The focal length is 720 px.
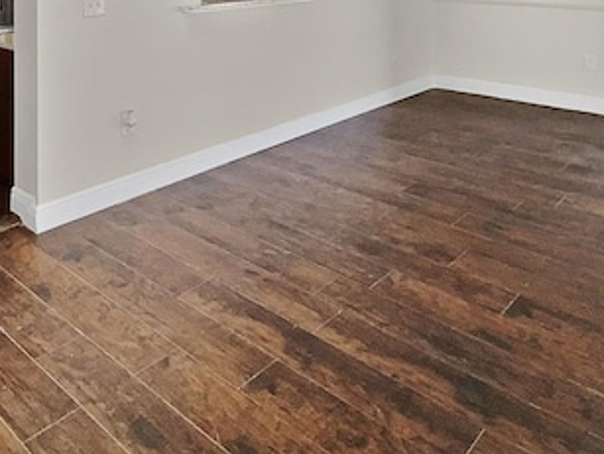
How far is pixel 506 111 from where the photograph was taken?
6582mm

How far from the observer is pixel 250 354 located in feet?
9.19

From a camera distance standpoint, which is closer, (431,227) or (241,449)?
(241,449)

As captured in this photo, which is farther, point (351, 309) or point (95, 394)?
point (351, 309)

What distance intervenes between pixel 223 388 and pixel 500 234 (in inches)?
75.8

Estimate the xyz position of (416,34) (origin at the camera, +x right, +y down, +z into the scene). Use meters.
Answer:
(1.14, -1.92, 6.99)

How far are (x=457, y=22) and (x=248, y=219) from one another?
4062 mm

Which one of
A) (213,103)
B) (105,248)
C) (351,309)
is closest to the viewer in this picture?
(351,309)

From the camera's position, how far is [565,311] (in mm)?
3069

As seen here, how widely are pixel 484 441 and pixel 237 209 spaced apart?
7.68 feet

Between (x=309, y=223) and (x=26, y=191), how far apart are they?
5.22 ft

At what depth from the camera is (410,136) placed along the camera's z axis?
576 centimetres

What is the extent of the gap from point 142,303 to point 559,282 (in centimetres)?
189

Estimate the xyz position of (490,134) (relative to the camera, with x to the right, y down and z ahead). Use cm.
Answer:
(155, -76, 582)

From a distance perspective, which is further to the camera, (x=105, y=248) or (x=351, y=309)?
(x=105, y=248)

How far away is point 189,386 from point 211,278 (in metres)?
0.88

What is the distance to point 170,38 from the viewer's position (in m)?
4.47

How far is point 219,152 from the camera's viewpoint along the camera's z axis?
16.6 ft

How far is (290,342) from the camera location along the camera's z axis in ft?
9.44

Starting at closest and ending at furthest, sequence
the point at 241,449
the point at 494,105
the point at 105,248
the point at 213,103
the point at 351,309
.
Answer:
the point at 241,449 < the point at 351,309 < the point at 105,248 < the point at 213,103 < the point at 494,105

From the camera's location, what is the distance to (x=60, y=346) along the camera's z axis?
9.39 feet

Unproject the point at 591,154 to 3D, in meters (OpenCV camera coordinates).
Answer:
(2.16, -0.55, 5.28)

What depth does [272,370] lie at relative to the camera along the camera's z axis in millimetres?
2696
